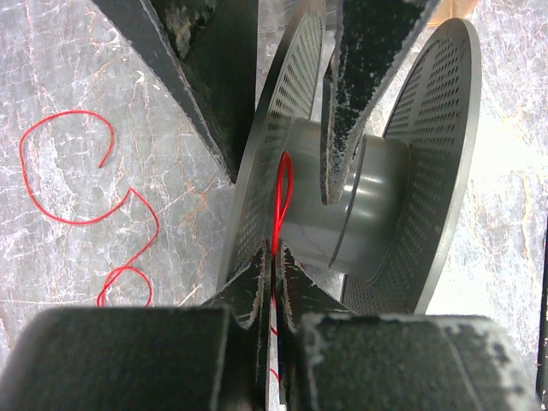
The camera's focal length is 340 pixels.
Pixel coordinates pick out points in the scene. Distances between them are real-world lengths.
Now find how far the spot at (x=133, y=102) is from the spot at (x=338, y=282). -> roughly 25.4 centimeters
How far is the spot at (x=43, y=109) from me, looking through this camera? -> roughly 32.7 centimeters
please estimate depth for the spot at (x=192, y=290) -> roughly 30.5 centimeters
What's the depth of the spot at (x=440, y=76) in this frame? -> roughly 13.9 centimeters
